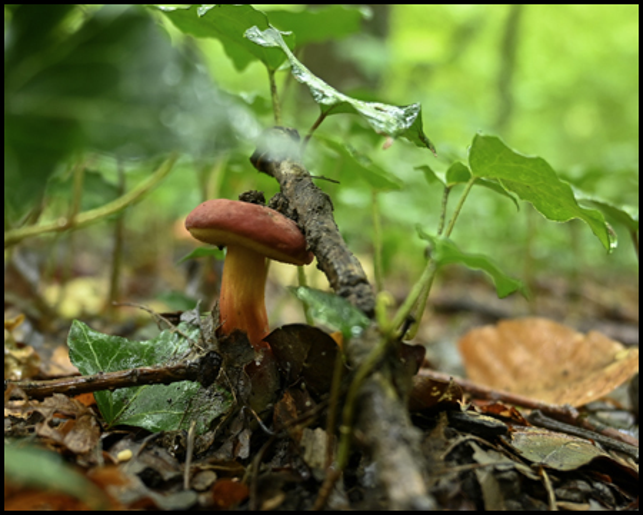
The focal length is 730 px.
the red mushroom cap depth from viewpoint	23.0cm
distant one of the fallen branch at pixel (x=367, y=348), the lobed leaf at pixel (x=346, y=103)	The lobed leaf
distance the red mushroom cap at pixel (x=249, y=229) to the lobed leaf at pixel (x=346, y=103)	5.3cm
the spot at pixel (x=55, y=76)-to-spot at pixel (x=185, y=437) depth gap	4.1cm
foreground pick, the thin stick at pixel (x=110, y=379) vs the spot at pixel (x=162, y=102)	The spot at pixel (x=162, y=102)
